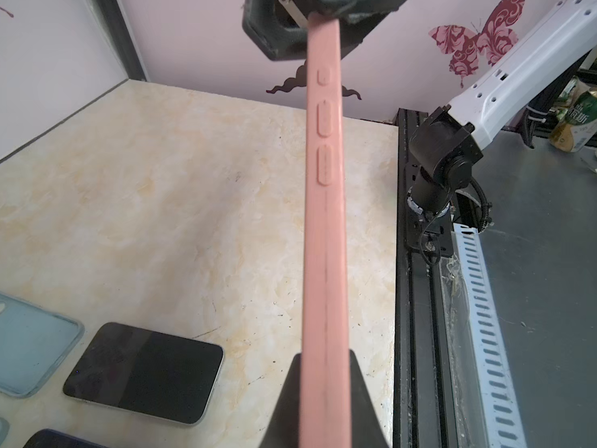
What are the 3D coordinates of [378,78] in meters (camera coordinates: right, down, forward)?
(0.195, -0.329, 0.627)

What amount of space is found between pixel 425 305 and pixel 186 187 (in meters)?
0.418

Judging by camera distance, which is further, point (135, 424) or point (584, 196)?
point (584, 196)

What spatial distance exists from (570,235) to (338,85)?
55.6 centimetres

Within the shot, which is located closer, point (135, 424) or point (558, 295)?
point (135, 424)

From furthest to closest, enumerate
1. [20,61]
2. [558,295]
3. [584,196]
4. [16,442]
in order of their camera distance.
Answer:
1. [20,61]
2. [584,196]
3. [558,295]
4. [16,442]

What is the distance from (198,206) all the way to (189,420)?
0.278m

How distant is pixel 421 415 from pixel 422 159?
289 millimetres

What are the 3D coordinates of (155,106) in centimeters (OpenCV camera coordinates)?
(-32.8, -25.6, 65.0)

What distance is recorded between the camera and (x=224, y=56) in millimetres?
692

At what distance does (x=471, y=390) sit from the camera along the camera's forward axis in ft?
0.942

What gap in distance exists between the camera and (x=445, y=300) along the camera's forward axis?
0.348m

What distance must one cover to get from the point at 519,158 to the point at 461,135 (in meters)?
0.347

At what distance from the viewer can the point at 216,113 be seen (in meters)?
0.633

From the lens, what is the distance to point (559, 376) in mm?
292

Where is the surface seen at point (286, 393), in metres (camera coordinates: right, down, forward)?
(-0.003, 0.042, 0.074)

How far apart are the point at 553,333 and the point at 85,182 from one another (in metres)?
0.732

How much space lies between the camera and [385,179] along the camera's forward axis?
19.68 inches

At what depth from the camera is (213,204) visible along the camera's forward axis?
45.9 centimetres

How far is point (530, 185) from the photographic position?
483mm

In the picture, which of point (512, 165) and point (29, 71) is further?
point (29, 71)

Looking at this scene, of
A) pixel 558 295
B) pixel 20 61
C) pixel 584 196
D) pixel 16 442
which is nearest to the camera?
pixel 16 442

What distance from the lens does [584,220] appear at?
0.431m
